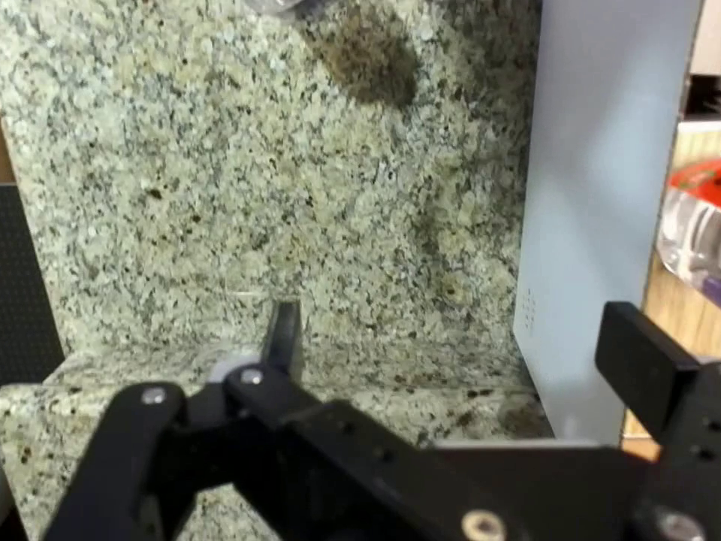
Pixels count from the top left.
Q1. What's the front-to-back distance from point x=402, y=509 to point x=568, y=122, relative to the camera, in inches?
A1. 11.0

Q2. Find the distance between point x=81, y=86 and the camera. (in inches)
A2. 18.2

Q3. I'm checking: point x=256, y=266 further than 10 inches from the camera?
A3. Yes.

Q4. Point x=336, y=434 is how far from the camera, in inches?
A4. 3.6

